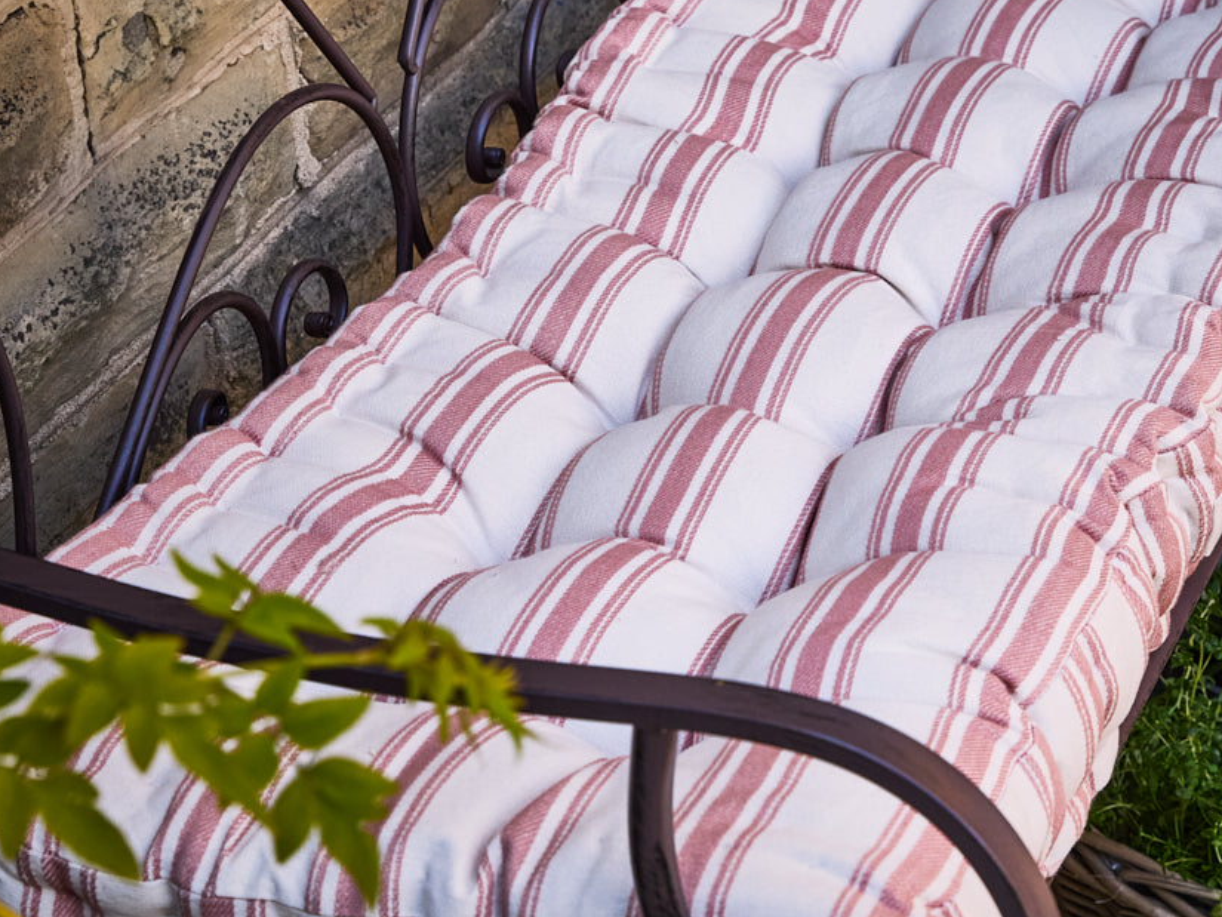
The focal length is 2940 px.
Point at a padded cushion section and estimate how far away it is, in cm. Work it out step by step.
Location: (957, 497)
Edges: (818, 514), (1110, 480)
Size in the image = √((1110 − 818)² + (514 − 480)²) = 294 px
True size ≈ 15.8 cm
Distance = focal length × true size ÷ size in the image = 2940 × 15.8 ÷ 294 = 158.0 cm
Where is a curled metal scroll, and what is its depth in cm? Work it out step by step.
Location: (240, 304)
Edges: (98, 510), (368, 99)
Size in the image = √((368 − 98)² + (510 − 99)²) = 492 px
True size ≈ 29.4 cm
Distance = focal length × true size ÷ size in the image = 2940 × 29.4 ÷ 492 = 175.7 cm
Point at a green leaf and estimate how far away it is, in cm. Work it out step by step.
Location: (83, 827)
Edges: (42, 782), (135, 880)
Size in the image = √((135 − 42)² + (880 − 782)²) = 135 px
True size ≈ 4.9 cm
Distance = focal length × true size ÷ size in the image = 2940 × 4.9 ÷ 135 = 106.7 cm
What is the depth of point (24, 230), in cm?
170.4
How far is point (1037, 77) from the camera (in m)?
1.94
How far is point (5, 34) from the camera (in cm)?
167.0
